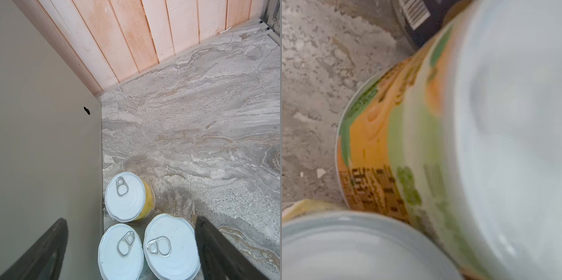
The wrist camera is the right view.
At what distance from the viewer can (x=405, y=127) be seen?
0.088 meters

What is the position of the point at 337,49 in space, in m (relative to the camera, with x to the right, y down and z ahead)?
(-0.035, -0.034, 0.150)

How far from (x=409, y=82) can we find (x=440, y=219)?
0.031 meters

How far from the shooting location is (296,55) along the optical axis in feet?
0.463

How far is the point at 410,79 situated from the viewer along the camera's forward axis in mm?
93

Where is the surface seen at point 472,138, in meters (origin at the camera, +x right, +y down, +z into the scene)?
(0.008, 0.000, 0.069)

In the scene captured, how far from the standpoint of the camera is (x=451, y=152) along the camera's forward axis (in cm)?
7.1

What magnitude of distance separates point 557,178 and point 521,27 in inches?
1.03

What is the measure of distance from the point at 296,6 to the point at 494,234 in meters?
0.116

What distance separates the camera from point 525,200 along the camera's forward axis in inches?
2.83

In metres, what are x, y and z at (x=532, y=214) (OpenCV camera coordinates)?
(0.018, 0.013, 0.073)

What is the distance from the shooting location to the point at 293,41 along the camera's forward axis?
141 millimetres

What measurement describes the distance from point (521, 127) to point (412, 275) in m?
0.040

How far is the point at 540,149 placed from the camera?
0.074 meters

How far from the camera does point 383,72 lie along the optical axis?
15.2 centimetres

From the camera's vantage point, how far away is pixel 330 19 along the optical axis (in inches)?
5.89
